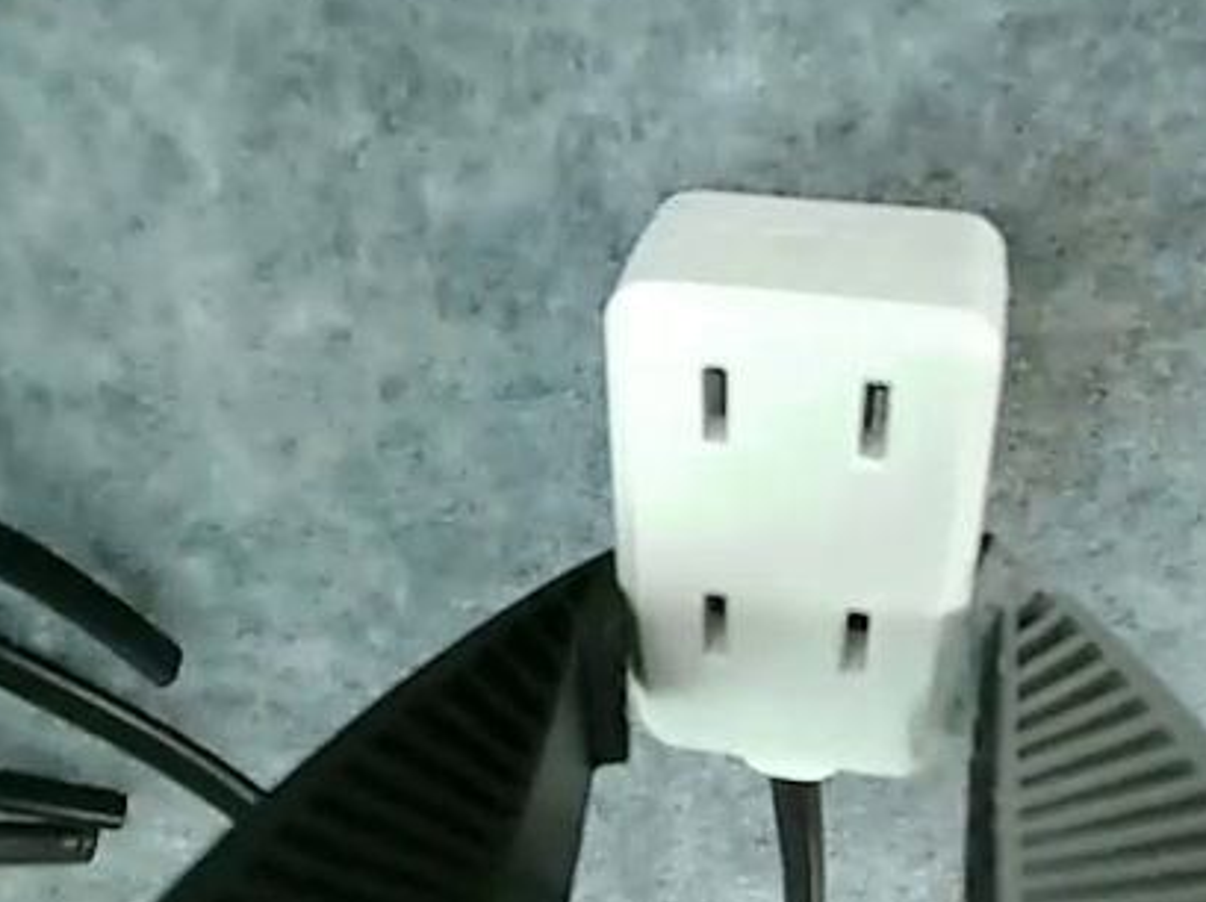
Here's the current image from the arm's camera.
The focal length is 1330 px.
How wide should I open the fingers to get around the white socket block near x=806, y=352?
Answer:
3 centimetres.
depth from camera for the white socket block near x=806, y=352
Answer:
10 centimetres.
